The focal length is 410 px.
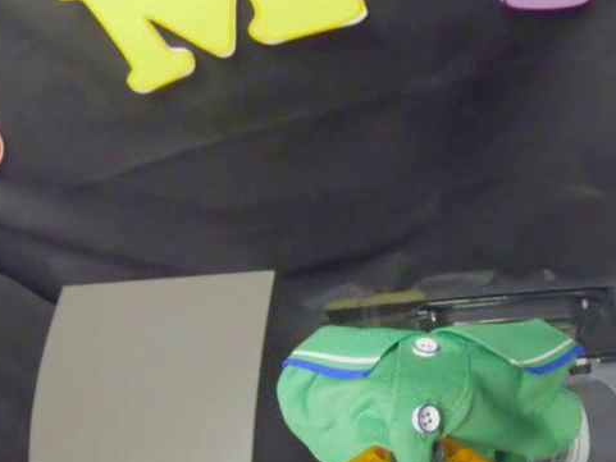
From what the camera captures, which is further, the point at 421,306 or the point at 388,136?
the point at 388,136

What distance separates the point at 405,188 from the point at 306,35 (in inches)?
18.54

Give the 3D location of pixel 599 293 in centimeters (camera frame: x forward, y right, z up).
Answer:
(31.7, 27.4, -6.3)

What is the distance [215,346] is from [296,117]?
451mm

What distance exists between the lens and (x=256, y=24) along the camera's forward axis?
19.55 inches

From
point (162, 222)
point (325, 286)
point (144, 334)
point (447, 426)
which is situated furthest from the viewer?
point (325, 286)

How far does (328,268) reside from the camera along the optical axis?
1.26 m

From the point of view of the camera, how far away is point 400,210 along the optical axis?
956mm

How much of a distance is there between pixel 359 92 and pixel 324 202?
35.1cm

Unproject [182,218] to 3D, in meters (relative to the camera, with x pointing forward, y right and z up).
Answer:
(0.961, -0.305, 0.042)

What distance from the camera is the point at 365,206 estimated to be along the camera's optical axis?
3.100 ft

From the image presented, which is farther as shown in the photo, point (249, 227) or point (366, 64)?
point (249, 227)

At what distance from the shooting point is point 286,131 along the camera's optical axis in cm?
71.2

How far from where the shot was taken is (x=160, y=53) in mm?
527

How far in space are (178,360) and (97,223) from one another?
0.70m

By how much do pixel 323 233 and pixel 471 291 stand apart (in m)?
0.70

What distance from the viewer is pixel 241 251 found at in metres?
1.12

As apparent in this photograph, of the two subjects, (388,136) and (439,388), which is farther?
(388,136)

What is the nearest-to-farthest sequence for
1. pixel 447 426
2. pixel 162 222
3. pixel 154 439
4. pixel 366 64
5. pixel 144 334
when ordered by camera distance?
pixel 447 426, pixel 154 439, pixel 144 334, pixel 366 64, pixel 162 222

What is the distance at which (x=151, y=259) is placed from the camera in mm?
1125

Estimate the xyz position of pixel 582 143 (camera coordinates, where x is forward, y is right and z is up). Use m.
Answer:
(0.659, 0.512, 0.216)

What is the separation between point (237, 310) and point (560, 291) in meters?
0.33

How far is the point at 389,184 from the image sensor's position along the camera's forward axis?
864mm
